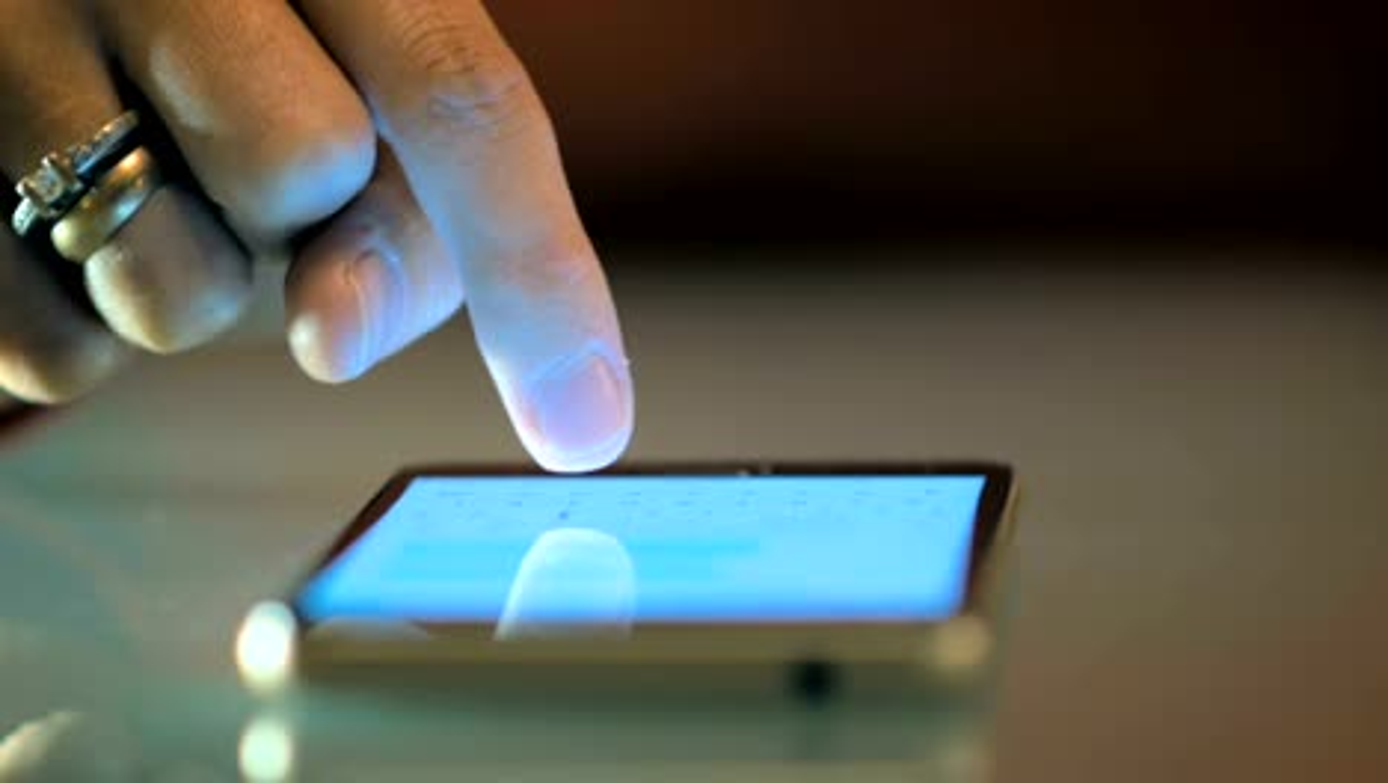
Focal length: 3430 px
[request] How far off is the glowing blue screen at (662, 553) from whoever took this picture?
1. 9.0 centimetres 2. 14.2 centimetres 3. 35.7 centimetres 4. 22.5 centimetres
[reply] 3.
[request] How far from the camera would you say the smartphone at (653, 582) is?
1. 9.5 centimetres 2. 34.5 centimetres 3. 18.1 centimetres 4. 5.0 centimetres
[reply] 2.
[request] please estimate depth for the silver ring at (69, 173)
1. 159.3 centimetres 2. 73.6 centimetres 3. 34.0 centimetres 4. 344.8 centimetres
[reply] 3.
